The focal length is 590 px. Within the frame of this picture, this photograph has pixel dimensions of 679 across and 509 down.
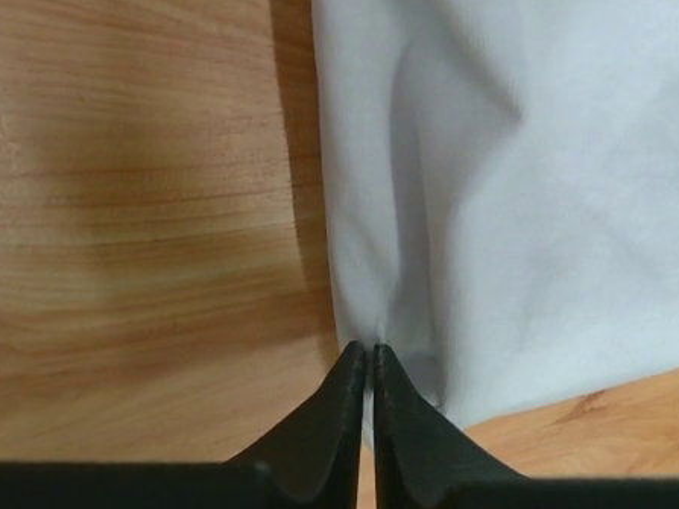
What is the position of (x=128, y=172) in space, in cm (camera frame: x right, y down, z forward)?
(-4.4, -1.7, 12.8)

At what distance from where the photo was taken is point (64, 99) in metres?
0.120

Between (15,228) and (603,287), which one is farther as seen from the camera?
(603,287)

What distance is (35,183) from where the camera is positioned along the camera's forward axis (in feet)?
0.403

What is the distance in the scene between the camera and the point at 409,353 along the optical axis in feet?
0.513

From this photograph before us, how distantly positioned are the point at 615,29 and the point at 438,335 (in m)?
0.083

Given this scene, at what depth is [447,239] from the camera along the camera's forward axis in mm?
139

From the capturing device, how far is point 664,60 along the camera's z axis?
0.466 feet

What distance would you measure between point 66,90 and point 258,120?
0.039m

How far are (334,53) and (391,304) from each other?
62mm

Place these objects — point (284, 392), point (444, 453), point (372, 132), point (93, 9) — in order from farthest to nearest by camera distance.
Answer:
point (284, 392) > point (372, 132) > point (93, 9) > point (444, 453)

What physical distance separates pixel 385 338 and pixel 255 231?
43 millimetres

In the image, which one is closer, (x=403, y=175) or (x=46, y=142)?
(x=46, y=142)

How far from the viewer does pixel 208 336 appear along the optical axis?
0.484 ft

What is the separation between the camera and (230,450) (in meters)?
0.161

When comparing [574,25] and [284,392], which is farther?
[284,392]

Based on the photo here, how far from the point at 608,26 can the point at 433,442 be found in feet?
0.343

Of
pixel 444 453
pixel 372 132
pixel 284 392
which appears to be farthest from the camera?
pixel 284 392

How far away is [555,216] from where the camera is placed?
14.3cm

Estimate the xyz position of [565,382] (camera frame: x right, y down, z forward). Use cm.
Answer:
(6.1, 3.4, 15.5)

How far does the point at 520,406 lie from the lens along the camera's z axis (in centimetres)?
15.7

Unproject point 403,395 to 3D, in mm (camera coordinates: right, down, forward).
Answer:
(12, 26, 107)

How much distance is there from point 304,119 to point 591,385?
0.347 ft
